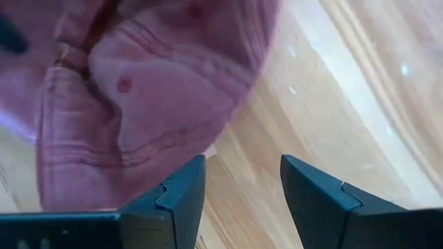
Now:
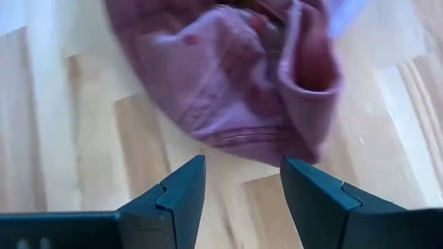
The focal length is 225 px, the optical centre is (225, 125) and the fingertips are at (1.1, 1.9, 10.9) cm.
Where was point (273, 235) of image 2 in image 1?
[228, 220]
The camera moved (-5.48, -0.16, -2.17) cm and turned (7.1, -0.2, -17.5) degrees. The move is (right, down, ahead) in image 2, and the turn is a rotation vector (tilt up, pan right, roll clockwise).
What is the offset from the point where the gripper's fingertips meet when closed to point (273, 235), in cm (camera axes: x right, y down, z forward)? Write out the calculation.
In image 1: (228, 220)
Lens distortion: small
Without the rotation = (228, 220) rotated by (-7.1, 0.2, 17.5) degrees = (194, 251)
Parallax in x = 194 − 273 = -79 px
Pixels from centre = 194 − 225 = -31 px
Depth = (focal length × move right − pixels from centre × move ahead) ÷ parallax = (225 × (-5.48) − (-31) × (-2.17)) ÷ (-79) = (-1233 − 67.27) ÷ (-79) = -1300.27 ÷ (-79) = 16.5 cm
Right of the camera = (x − centre x) × depth ÷ focal length = (273 − 225) × 16.5 ÷ 225 = 3.5 cm
Down from the camera = (y − centre y) × depth ÷ focal length = (235 − 125) × 16.5 ÷ 225 = 8.1 cm
Offset = (right, down, depth) − fingertips = (3.5, 8.1, 16.5) − (1.1, 1.9, 10.9) = (2.4, 6.2, 5.6) cm
Would closing now pinch that exact spot? no
